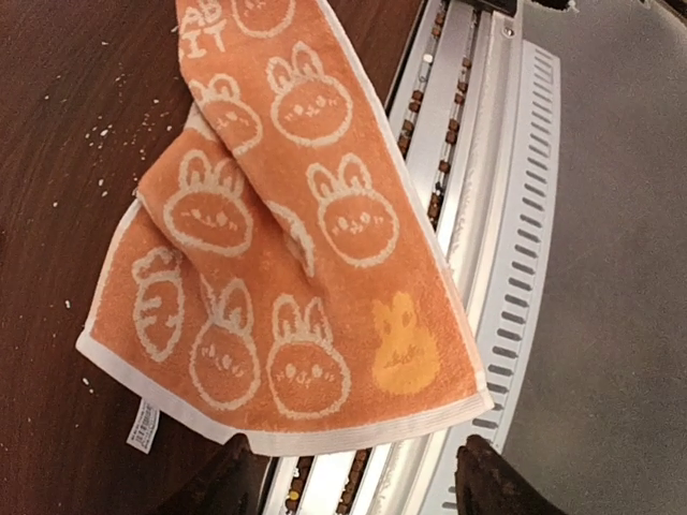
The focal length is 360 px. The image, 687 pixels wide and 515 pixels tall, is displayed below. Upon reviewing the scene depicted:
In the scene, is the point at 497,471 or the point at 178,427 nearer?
the point at 497,471

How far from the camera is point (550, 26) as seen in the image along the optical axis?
0.854ft

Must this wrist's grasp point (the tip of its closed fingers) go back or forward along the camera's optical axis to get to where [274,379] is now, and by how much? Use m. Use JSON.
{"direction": "forward", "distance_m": 0.088}

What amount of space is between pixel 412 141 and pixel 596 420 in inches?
9.07

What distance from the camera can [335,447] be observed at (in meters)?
0.17

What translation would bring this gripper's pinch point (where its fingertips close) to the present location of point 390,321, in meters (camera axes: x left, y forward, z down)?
(-0.019, 0.099, -0.024)

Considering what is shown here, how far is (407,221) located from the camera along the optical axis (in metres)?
0.20

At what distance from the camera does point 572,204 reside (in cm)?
22.4

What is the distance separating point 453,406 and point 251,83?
21.9 centimetres

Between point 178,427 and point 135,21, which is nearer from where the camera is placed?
point 178,427

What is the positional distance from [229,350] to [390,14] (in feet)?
0.90

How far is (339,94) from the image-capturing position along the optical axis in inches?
8.16

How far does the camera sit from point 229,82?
0.19 meters

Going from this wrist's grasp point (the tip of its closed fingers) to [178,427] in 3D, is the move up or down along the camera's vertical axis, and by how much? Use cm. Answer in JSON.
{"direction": "down", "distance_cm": 3.8}

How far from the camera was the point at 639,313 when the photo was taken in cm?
21.5

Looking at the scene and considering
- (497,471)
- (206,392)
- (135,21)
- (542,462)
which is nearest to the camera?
(497,471)

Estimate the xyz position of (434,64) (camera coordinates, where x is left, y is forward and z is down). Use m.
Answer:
(-0.061, 0.236, -0.151)

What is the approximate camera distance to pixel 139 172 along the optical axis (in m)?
0.20

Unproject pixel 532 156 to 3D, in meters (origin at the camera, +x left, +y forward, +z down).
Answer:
(-0.128, 0.228, -0.080)

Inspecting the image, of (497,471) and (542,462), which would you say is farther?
(542,462)

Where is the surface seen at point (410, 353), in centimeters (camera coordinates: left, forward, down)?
(-3.1, 19.0, 4.6)

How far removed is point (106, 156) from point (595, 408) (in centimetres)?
37.9

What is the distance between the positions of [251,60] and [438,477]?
0.926 feet

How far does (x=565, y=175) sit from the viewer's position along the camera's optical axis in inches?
8.98

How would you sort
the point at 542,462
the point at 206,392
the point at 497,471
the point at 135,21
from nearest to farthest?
the point at 497,471, the point at 206,392, the point at 542,462, the point at 135,21

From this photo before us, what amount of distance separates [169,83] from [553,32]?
0.34 meters

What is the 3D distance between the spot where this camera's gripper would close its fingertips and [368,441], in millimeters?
85
